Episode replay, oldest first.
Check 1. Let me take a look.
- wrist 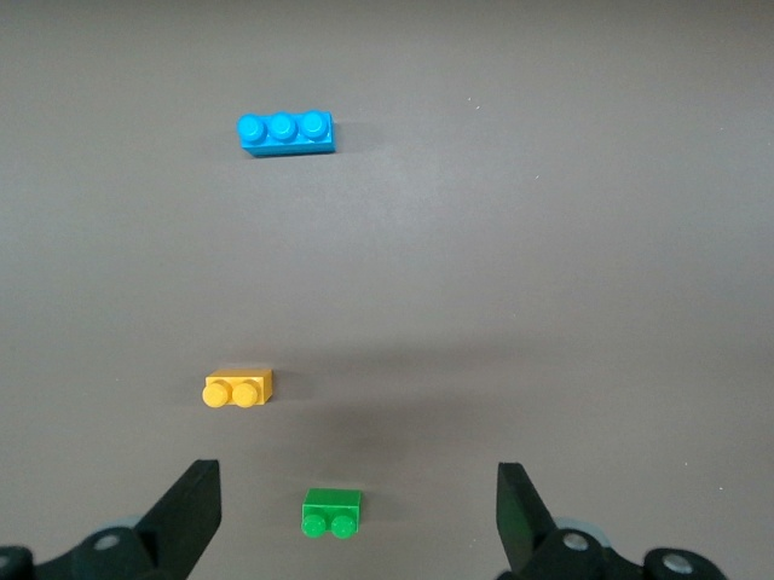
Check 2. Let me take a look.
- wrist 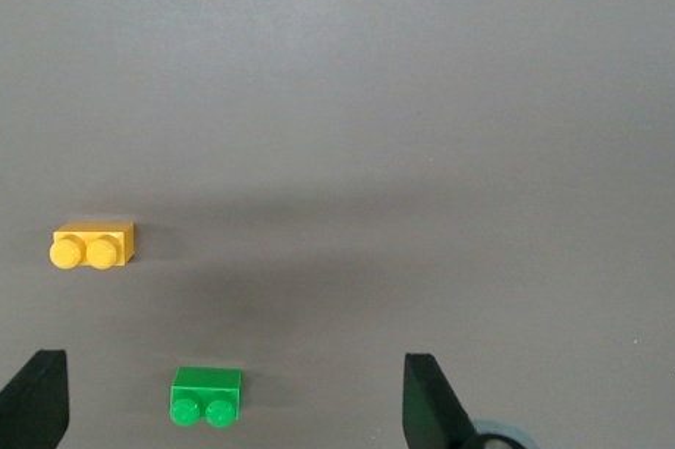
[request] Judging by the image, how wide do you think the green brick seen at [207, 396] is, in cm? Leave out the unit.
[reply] 6.5
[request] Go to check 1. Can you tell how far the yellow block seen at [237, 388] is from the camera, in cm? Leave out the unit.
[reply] 48.5
